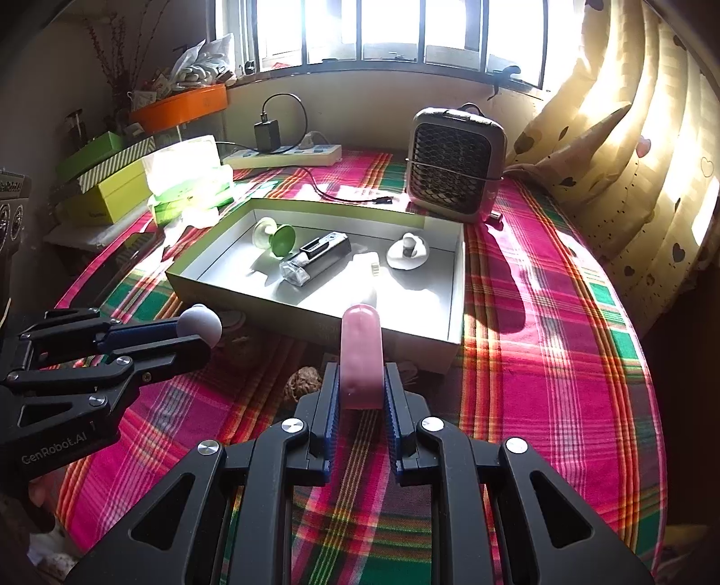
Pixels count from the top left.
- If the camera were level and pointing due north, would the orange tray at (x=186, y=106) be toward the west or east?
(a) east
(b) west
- b
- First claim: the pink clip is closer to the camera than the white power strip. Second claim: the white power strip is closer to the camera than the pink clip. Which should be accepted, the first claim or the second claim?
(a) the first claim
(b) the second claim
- a
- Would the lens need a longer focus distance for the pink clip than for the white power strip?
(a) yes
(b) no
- b
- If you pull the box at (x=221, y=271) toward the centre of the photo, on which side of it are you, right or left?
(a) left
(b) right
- b
